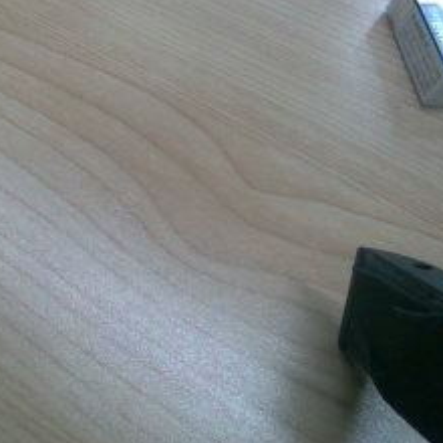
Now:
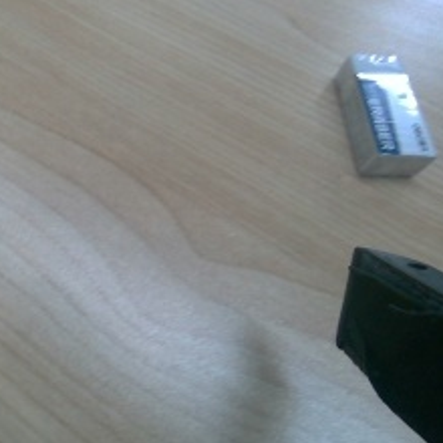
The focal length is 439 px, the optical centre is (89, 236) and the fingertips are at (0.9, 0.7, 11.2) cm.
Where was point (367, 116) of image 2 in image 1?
[431, 40]
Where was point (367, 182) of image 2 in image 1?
[431, 112]
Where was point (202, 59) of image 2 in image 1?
out of view
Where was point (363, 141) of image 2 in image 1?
[427, 68]
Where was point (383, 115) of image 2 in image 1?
out of view
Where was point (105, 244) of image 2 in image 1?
[144, 173]
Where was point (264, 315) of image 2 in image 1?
[328, 248]
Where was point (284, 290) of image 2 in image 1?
[349, 222]
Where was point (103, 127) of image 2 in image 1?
[136, 58]
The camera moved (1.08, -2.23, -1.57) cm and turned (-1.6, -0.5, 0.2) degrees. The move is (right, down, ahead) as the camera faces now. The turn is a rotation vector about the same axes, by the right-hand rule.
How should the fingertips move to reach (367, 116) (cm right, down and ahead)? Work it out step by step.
Match in image 1: (431, 40)
Lens distortion: small
Corrected for the turn = (431, 40) rotated by (1.6, 0.5, -0.2) degrees = (441, 22)
Shift in y = 22 − 116 = -94 px
Pixels from centre = 22 − 236 = -214 px
Depth = (focal length × move down − pixels from centre × move ahead) ÷ shift = (439 × (-2.23) − (-214) × (-1.57)) ÷ (-94) = (-978.97 − 335.98) ÷ (-94) = -1314.95 ÷ (-94) = 14.0 cm
Right of the camera = (x − centre x) × depth ÷ focal length = (367 − 89) × 14.0 ÷ 439 = 8.9 cm
Down from the camera = (y − centre y) × depth ÷ focal length = (116 − 236) × 14.0 ÷ 439 = -3.8 cm
Offset = (right, down, depth) − fingertips = (8.9, -3.8, 14.0) − (0.9, 0.7, 11.2) = (8.0, -4.5, 2.8) cm
Is that point where the fingertips would close? no
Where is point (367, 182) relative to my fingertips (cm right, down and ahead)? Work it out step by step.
Match in image 1: (431, 112)
Lens distortion: small
Corrected for the turn = (431, 112) rotated by (1.6, 0.5, -0.2) degrees = (440, 97)
Shift in y = 97 − 182 = -85 px
Pixels from centre = 97 − 236 = -139 px
Depth = (focal length × move down − pixels from centre × move ahead) ÷ shift = (439 × (-2.23) − (-139) × (-1.57)) ÷ (-85) = (-978.97 − 218.23) ÷ (-85) = -1197.2 ÷ (-85) = 14.1 cm
Right of the camera = (x − centre x) × depth ÷ focal length = (367 − 89) × 14.1 ÷ 439 = 8.9 cm
Down from the camera = (y − centre y) × depth ÷ focal length = (182 − 236) × 14.1 ÷ 439 = -1.7 cm
Offset = (right, down, depth) − fingertips = (8.9, -1.7, 14.1) − (0.9, 0.7, 11.2) = (8.0, -2.4, 2.9) cm
Is that point where the fingertips would close? no
